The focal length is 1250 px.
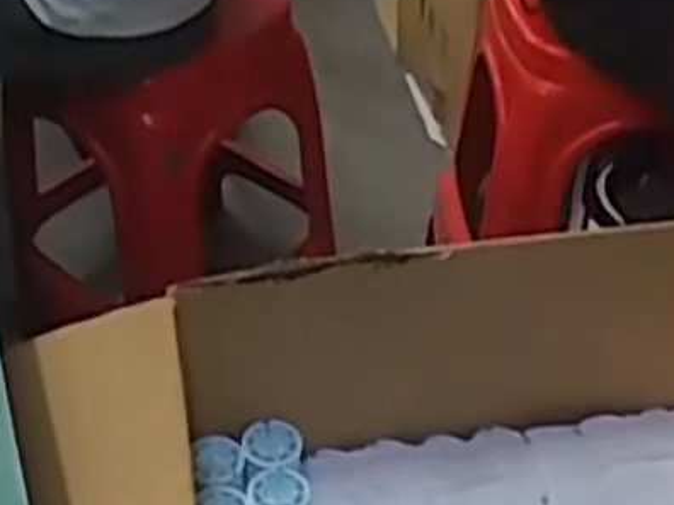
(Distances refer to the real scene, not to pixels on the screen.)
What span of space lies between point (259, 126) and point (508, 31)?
41.7cm

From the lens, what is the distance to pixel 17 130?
1692mm

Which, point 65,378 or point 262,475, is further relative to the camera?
point 262,475

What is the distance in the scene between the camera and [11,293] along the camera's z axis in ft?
5.656

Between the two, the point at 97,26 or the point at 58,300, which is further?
the point at 58,300

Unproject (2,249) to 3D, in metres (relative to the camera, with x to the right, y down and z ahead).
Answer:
(-0.453, -0.004, 1.674)

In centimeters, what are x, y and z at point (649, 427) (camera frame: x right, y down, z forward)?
(31.8, 17.9, 130.6)

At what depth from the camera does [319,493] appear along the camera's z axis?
3.895 ft

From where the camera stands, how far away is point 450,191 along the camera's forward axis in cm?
183.2

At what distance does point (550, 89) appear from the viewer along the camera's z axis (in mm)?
1432

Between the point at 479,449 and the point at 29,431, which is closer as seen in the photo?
the point at 29,431

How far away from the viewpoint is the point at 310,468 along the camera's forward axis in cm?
120.7

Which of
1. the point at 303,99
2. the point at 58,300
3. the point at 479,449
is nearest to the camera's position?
the point at 479,449

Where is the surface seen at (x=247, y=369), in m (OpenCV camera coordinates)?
(-0.085, 0.111, 1.185)

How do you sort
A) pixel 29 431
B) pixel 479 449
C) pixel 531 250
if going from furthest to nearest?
pixel 479 449 → pixel 531 250 → pixel 29 431

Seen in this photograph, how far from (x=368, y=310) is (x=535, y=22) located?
0.520 meters

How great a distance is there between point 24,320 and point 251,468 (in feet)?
2.286

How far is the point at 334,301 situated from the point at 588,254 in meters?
0.235

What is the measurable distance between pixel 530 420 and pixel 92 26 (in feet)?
2.019

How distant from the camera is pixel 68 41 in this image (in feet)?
4.304

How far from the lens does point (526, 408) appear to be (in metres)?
1.302

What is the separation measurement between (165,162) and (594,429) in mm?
552

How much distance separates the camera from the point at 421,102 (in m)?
2.344
